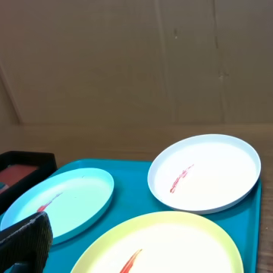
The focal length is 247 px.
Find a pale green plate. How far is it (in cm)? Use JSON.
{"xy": [163, 246], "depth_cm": 30.6}
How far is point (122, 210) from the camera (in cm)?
39.1
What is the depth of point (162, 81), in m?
0.666
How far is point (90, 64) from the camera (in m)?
0.739
